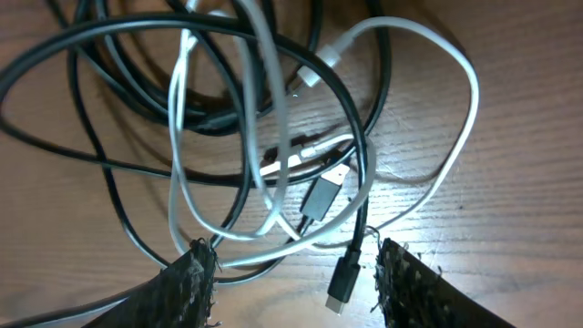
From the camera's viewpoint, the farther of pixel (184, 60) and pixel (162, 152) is pixel (162, 152).
